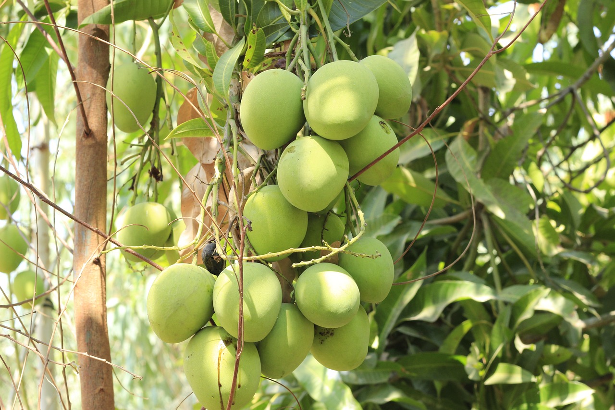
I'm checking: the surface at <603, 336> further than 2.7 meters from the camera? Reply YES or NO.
NO
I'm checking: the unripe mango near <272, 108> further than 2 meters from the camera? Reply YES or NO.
NO
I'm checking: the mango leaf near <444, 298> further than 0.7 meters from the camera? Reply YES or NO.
YES
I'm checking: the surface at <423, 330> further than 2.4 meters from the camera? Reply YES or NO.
NO
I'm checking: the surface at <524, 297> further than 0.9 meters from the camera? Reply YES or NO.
YES
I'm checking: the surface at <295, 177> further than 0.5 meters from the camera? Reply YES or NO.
YES
